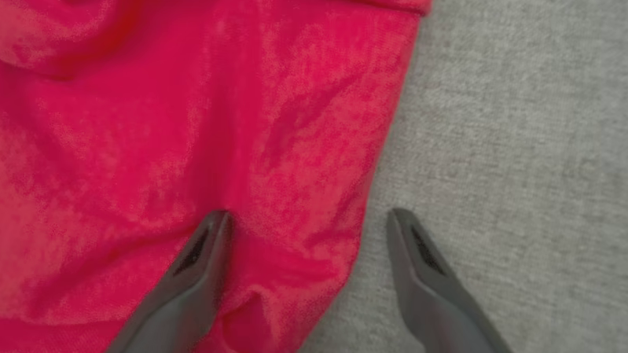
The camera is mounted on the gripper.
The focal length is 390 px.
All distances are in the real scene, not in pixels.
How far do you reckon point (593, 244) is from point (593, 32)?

approximately 5.1 centimetres

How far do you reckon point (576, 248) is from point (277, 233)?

approximately 6.7 centimetres

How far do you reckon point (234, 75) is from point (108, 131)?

approximately 3.9 centimetres

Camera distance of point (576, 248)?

approximately 8.6 centimetres

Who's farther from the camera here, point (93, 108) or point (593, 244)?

point (93, 108)

